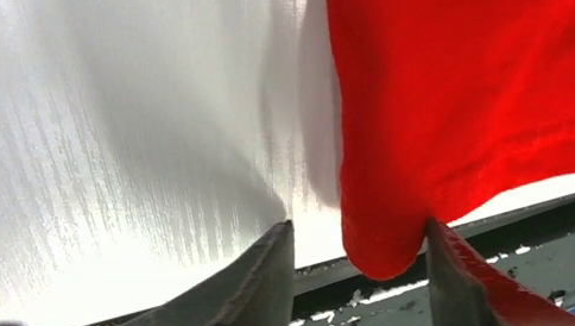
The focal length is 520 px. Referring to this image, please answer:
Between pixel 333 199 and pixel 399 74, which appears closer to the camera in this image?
pixel 399 74

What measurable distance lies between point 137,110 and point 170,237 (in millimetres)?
39

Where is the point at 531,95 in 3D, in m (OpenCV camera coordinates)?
(0.074, -0.021, 0.147)

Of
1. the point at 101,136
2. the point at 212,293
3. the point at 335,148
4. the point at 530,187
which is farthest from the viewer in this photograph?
the point at 530,187

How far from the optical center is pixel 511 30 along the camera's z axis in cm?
12.9

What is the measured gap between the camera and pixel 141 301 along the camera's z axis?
0.499 ft

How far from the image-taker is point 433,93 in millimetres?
133

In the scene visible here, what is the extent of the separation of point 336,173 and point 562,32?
7.6 cm

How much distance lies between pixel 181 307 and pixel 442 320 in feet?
0.21

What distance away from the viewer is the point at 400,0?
11.7 cm

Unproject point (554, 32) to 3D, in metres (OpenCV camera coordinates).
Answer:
(0.075, -0.037, 0.136)

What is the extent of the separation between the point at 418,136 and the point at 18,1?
95 mm

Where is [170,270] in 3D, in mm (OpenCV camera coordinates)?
(-32, 30, 148)

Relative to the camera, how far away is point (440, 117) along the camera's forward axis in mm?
138

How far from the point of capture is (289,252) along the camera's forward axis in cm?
13.8

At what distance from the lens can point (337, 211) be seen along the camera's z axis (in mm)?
155

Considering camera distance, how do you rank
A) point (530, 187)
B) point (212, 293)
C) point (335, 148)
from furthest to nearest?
point (530, 187) → point (335, 148) → point (212, 293)

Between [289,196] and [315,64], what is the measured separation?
0.130 ft

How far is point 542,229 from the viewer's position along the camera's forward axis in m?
0.20

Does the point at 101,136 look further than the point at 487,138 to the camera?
No

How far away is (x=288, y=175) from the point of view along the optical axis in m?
0.14

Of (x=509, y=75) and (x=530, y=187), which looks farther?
(x=530, y=187)

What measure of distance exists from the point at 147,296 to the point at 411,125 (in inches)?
3.47
